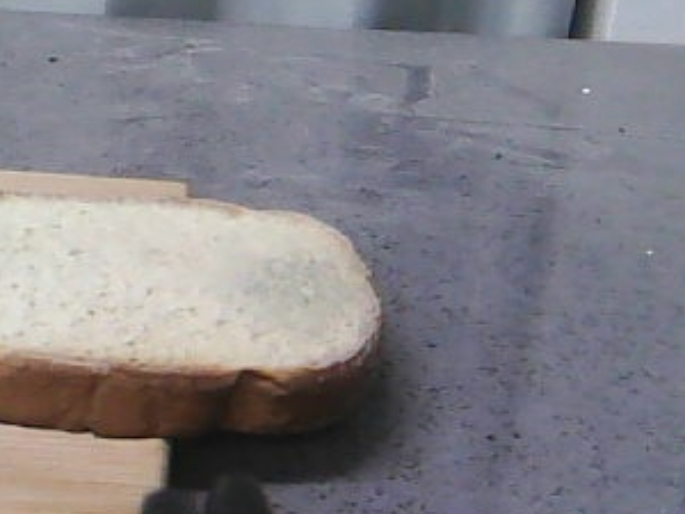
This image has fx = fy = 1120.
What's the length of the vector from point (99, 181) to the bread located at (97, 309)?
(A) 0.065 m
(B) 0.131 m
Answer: B
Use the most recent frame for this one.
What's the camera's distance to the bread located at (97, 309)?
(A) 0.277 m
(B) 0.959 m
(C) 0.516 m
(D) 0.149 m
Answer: A
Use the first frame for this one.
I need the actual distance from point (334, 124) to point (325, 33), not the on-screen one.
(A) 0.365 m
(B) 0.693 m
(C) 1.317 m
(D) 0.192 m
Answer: D
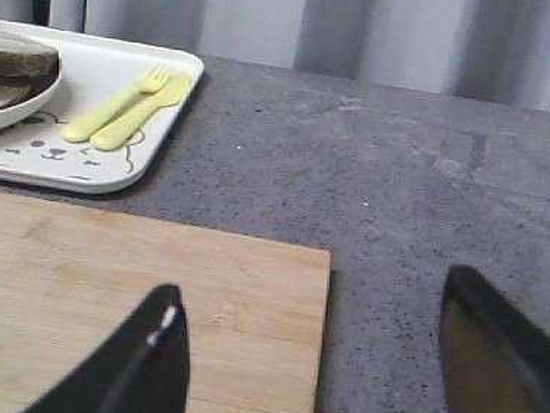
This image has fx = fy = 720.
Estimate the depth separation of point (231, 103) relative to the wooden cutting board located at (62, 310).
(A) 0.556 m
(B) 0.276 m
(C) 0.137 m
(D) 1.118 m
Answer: B
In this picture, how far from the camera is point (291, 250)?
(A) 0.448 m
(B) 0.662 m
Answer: A
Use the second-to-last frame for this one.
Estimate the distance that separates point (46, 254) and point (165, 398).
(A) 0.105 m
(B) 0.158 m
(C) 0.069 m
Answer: C
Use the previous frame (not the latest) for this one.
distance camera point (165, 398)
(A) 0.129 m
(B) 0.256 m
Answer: B
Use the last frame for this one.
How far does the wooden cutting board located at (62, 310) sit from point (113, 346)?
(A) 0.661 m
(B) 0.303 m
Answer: B
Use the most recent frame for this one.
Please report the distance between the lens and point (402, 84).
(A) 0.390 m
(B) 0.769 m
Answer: B
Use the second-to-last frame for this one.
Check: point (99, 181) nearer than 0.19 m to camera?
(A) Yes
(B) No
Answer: B
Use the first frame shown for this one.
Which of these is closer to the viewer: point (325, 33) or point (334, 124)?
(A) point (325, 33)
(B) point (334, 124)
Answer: B
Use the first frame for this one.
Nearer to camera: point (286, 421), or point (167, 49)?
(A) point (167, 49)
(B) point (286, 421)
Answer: B
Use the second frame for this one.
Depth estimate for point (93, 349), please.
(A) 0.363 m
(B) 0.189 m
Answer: A
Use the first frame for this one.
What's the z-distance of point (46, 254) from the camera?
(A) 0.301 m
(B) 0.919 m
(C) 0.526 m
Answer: A
